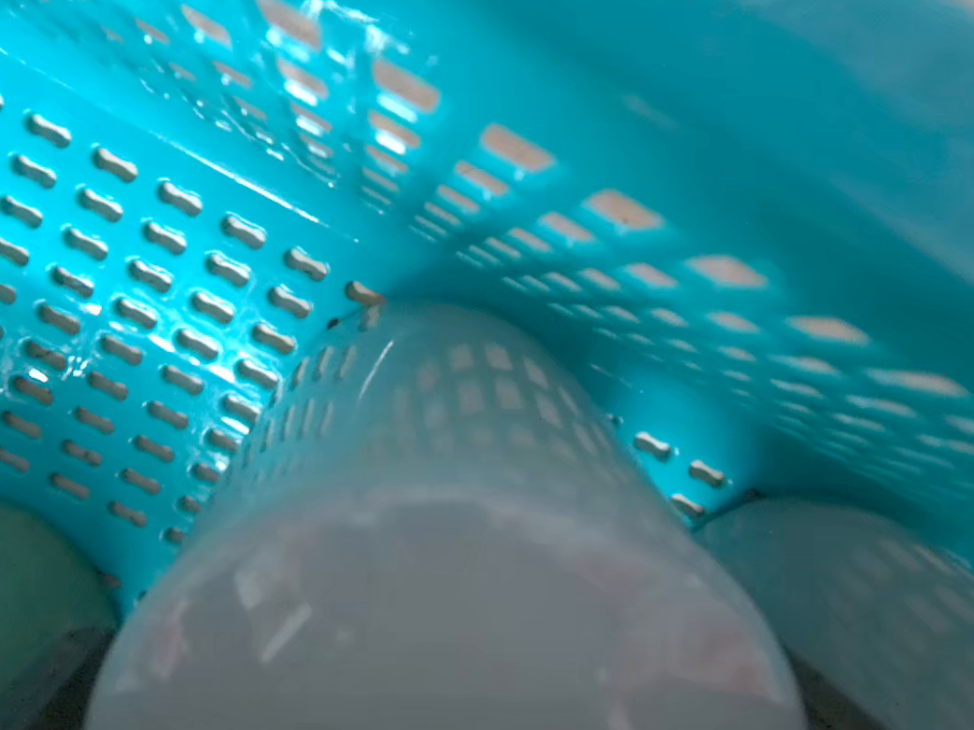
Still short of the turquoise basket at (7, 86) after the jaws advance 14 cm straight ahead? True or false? False
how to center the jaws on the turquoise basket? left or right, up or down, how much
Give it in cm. 8.7 cm left, 6.9 cm up
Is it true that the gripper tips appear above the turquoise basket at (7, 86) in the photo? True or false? False
